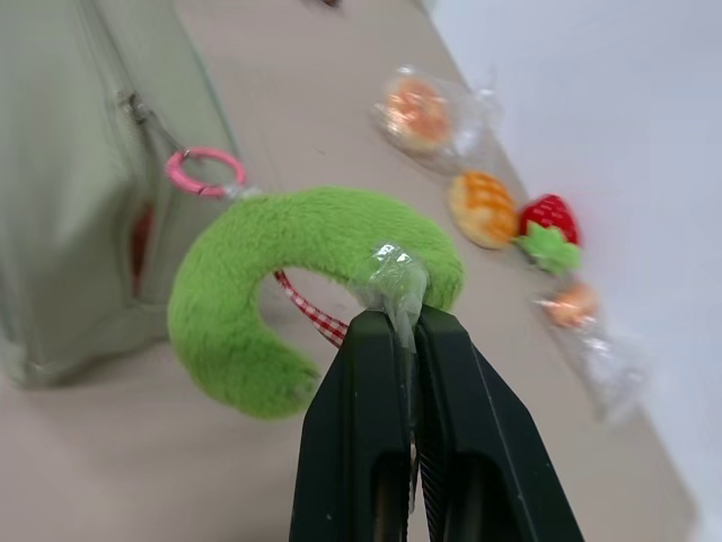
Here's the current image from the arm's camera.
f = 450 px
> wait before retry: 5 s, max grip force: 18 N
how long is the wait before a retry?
The wait before a retry is 5 s.
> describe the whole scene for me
Two dark gripper jaws are holding clear plastic in front of a curved, fuzzy green item. A pale green fabric bag with a zipper and a pink ring is on the left. On the right, a red strawberry-shaped item and a few small bun-like items, some in clear wrap, sit on a beige surface next to a white area.
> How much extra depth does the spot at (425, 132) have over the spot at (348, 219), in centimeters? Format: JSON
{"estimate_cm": 39.2}
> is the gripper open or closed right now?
The gripper is closed, with some clear plastic pinched between its jaws.
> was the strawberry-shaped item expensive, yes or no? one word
Unknown
